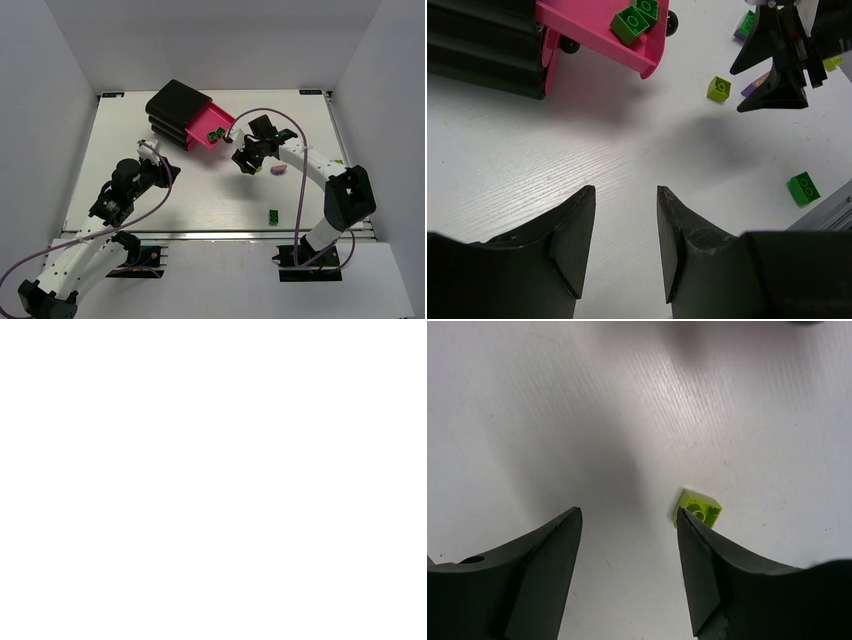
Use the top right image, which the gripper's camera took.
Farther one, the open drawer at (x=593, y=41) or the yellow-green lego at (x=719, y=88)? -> the yellow-green lego
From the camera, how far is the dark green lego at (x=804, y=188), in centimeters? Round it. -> about 43 centimeters
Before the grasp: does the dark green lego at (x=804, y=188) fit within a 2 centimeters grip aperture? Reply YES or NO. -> NO
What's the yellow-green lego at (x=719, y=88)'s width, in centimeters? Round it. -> about 4 centimeters
